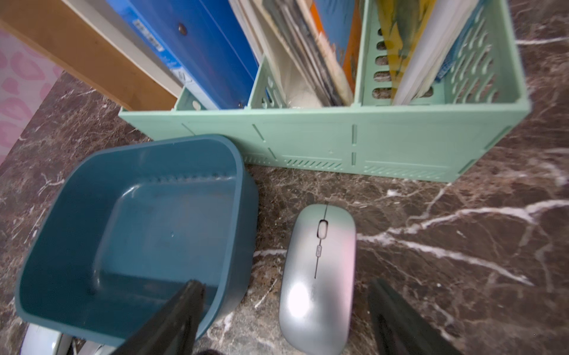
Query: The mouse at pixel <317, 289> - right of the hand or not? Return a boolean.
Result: True
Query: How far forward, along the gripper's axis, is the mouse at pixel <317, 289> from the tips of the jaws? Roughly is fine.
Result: 4 cm.
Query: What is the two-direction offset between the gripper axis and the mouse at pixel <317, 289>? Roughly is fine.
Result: Right: 3 cm and down: 5 cm.
